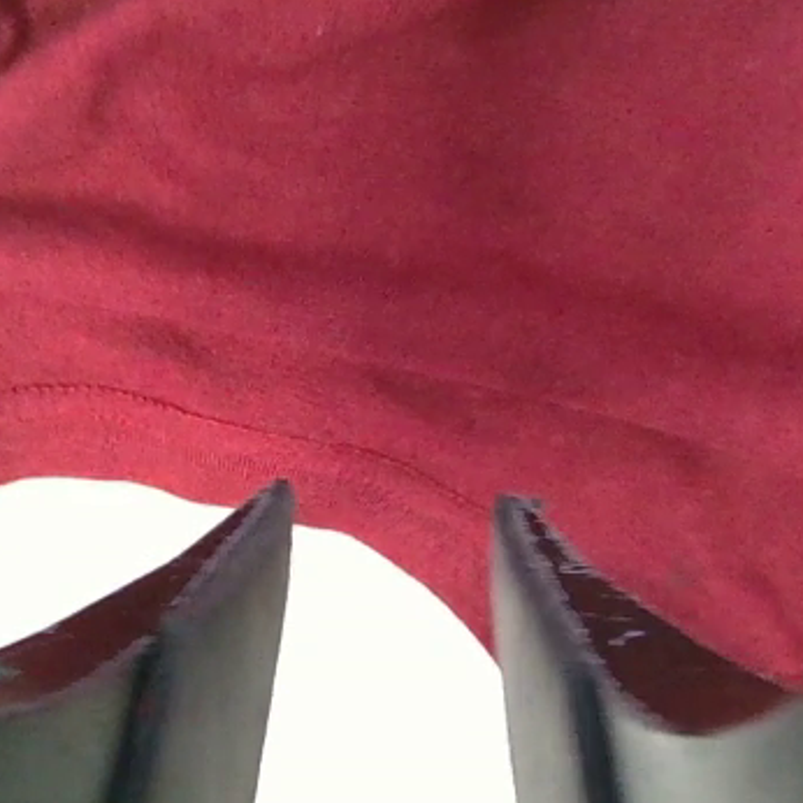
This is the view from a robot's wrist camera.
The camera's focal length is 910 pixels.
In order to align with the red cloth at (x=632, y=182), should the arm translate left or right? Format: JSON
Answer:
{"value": "right"}
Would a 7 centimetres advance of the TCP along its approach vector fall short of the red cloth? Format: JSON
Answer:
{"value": false}
